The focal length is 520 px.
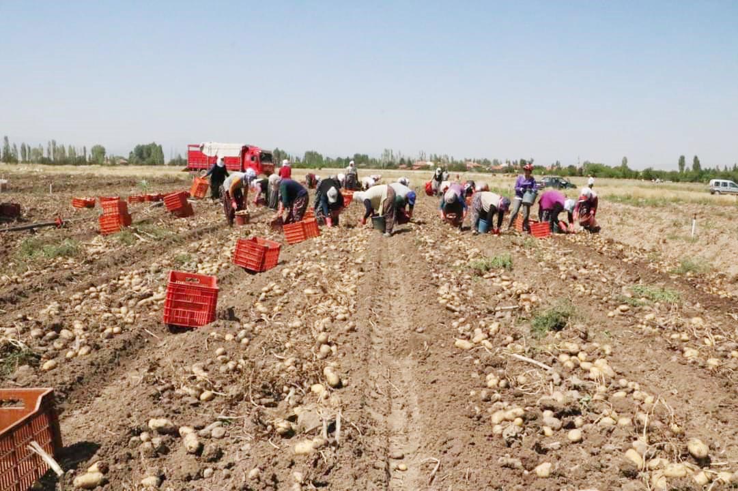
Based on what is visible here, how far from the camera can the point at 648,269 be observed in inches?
399

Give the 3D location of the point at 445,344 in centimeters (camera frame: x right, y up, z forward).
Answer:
(78, -100, 525)

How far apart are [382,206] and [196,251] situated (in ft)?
13.1

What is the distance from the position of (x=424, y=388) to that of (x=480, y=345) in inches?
37.4

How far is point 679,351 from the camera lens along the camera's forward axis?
5.01 meters

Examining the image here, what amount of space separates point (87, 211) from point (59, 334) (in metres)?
11.0

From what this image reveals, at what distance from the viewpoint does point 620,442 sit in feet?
11.4

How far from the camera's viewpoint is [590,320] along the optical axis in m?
5.82

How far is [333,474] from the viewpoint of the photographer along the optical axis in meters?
3.23

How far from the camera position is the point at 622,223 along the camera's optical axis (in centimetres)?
1659

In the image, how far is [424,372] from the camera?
477 centimetres

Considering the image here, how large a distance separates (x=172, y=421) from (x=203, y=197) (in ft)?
50.6

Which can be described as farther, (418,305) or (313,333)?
(418,305)

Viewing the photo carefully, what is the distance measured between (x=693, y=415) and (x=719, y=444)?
38 cm

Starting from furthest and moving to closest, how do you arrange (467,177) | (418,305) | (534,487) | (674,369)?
(467,177) > (418,305) > (674,369) > (534,487)

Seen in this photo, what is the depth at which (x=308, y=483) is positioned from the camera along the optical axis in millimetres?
3141

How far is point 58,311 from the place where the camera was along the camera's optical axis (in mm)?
5918

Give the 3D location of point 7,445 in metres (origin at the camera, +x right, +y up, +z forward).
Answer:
(-1.96, -1.09, 2.81)

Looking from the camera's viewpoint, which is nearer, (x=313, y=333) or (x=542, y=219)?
(x=313, y=333)

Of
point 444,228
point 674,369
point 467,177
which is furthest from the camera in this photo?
point 467,177

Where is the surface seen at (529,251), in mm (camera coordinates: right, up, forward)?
(3078, -111, 9938)

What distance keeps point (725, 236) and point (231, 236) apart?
1177 cm

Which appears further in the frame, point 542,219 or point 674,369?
point 542,219
